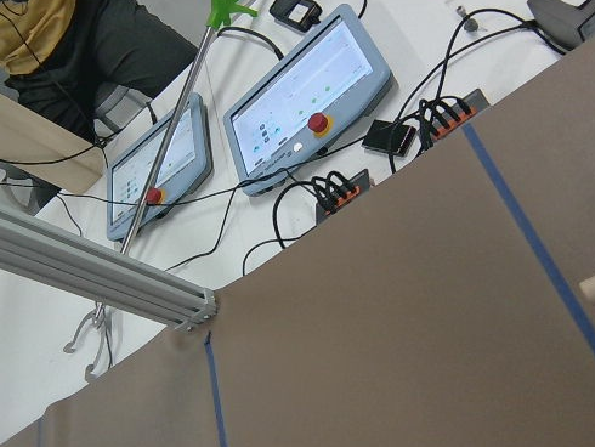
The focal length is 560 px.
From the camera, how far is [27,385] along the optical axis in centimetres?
117.8

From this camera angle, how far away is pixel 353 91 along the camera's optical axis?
0.83m

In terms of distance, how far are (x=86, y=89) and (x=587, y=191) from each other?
56.38 inches

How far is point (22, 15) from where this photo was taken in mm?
1440

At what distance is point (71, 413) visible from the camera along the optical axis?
846mm

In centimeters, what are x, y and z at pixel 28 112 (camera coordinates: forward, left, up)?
(123.2, 59.9, 24.8)

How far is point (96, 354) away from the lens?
105.4cm

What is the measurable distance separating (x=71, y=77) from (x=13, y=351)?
2.428 feet

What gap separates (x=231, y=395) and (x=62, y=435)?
35.9cm

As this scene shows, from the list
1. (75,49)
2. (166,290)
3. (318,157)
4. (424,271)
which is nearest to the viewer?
(424,271)

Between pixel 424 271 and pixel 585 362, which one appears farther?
pixel 424 271

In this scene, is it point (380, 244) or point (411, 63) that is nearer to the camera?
point (380, 244)

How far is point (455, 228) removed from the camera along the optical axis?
0.55 meters

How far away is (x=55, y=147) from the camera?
4.100ft

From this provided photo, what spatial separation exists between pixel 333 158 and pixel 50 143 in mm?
732

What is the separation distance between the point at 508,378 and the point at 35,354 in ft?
3.49

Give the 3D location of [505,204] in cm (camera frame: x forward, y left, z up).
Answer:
(53.1, -19.3, 1.7)

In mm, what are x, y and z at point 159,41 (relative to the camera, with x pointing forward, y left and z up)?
(1416, 349, 459)

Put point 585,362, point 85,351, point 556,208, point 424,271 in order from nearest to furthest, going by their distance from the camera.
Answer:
1. point 585,362
2. point 556,208
3. point 424,271
4. point 85,351

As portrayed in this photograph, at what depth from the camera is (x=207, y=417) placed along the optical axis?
66.5 cm

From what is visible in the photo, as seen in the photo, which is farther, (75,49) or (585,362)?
(75,49)

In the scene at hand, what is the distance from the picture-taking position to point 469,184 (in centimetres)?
56.4

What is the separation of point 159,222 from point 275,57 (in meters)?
0.39
